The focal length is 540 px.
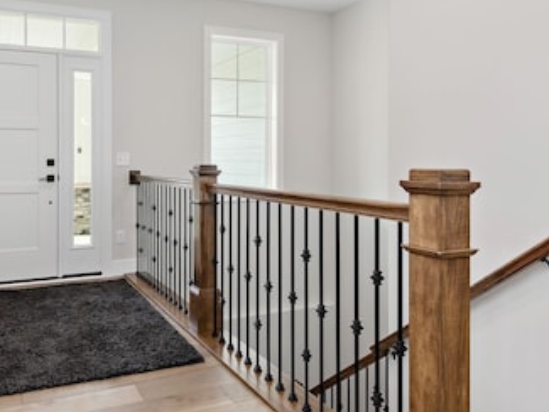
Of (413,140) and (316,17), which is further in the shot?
(316,17)

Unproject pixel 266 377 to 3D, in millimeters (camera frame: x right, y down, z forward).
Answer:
(-48, 799, 2577)

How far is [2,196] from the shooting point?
4.32m

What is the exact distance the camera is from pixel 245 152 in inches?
214

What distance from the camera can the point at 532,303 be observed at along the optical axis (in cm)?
262

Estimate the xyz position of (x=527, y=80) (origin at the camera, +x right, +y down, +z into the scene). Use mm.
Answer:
(1180, -598, 2597)

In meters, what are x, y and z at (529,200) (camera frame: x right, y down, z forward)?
(1.19, -0.04, 2.63)

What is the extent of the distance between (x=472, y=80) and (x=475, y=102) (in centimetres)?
12

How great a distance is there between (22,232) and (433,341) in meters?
3.87

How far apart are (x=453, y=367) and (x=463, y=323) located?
0.12 metres

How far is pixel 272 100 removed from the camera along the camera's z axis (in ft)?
18.0

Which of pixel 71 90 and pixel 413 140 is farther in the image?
pixel 71 90

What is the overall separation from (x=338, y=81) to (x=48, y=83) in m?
2.90

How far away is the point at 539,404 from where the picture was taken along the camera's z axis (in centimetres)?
261

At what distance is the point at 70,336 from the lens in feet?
10.2

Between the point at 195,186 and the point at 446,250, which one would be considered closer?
the point at 446,250

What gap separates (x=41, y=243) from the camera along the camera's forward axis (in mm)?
4489

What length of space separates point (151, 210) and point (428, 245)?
11.3 ft

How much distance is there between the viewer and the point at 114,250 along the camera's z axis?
4.78 metres

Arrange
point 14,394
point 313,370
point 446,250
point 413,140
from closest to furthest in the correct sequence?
point 446,250 < point 14,394 < point 413,140 < point 313,370

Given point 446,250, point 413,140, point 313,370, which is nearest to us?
point 446,250

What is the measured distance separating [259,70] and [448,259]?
4321 millimetres

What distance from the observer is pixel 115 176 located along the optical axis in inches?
187
